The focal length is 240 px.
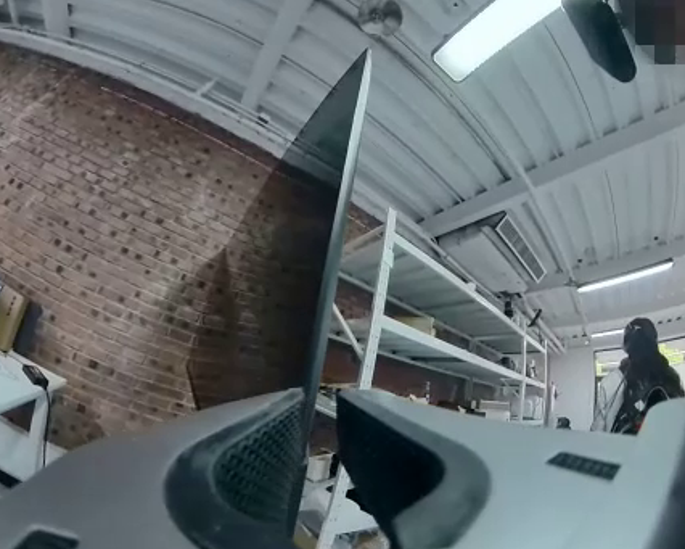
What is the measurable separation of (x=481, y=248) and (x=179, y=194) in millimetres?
2538

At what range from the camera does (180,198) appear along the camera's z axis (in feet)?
3.993

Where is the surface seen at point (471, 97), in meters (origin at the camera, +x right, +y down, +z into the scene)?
(0.869, -1.153, 1.299)

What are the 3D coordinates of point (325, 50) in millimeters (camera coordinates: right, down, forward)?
(-80, -1423, 1214)

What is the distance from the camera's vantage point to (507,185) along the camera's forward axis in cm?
179.6

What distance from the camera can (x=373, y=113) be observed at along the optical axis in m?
1.585

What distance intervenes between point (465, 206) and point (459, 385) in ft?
5.847

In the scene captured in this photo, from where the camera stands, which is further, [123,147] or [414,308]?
[414,308]

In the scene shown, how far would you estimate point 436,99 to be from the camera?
1.384 metres

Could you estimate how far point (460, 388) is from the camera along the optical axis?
2.309 metres

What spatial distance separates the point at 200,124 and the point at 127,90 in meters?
0.634

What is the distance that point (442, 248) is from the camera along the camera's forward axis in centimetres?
238.6

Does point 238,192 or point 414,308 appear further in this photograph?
point 414,308

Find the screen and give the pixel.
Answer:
(336, 218)

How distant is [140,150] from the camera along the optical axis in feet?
3.634

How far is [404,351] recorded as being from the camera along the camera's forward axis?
5.409 feet

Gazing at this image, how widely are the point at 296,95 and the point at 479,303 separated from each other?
199.7 centimetres

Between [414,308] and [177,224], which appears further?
[414,308]
